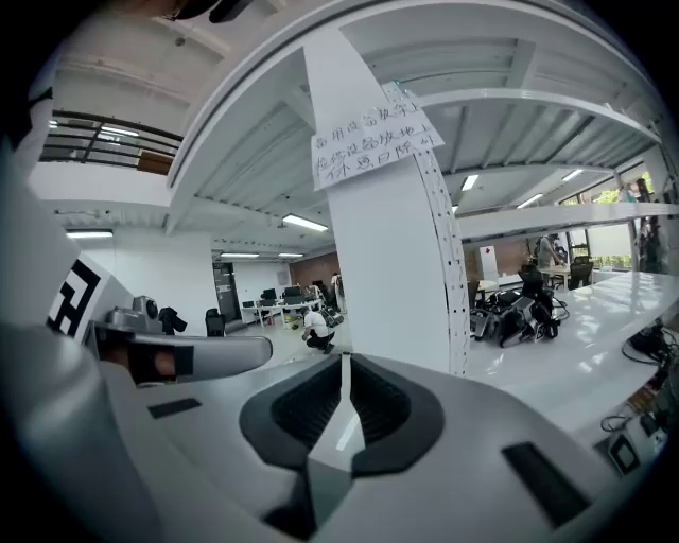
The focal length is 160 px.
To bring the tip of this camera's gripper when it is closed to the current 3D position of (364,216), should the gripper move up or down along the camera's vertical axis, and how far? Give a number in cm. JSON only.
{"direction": "up", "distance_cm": 17.8}

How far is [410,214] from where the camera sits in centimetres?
28.7

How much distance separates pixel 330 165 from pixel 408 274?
0.985 ft

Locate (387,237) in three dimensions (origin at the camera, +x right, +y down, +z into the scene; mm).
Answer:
(89, -78, 309)

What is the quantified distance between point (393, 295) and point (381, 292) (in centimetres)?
2.5

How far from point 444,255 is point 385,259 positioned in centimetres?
15.4

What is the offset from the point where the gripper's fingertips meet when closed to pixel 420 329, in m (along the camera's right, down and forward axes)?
(0.162, 0.055, 0.189)

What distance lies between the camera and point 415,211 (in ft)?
0.926

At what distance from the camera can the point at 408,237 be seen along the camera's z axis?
11.52 inches

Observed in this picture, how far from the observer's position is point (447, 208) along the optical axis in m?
0.327

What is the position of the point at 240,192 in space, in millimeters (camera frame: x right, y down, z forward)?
(-1537, -1244, 1979)

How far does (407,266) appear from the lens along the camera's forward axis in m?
0.298

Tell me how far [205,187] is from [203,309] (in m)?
2.227

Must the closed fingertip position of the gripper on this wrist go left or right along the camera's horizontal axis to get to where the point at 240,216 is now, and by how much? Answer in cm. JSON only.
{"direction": "left", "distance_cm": 175.2}

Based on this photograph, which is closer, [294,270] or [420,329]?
[420,329]

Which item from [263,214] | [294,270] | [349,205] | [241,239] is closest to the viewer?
[349,205]

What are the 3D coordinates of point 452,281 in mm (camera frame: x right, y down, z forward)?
(258, 13, 336)

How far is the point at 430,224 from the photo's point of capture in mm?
273

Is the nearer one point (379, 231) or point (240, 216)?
point (379, 231)

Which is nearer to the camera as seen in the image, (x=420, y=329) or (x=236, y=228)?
(x=420, y=329)

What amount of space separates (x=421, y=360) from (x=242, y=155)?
7.309 feet

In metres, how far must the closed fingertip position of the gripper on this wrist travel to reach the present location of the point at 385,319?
0.243

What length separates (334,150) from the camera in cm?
32.9

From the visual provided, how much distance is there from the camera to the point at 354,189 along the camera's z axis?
32.8cm

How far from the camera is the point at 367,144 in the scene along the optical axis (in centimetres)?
29.4

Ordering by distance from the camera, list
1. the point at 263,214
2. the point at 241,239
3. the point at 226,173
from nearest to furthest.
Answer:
the point at 226,173, the point at 263,214, the point at 241,239

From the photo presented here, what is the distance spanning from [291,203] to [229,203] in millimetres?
1057
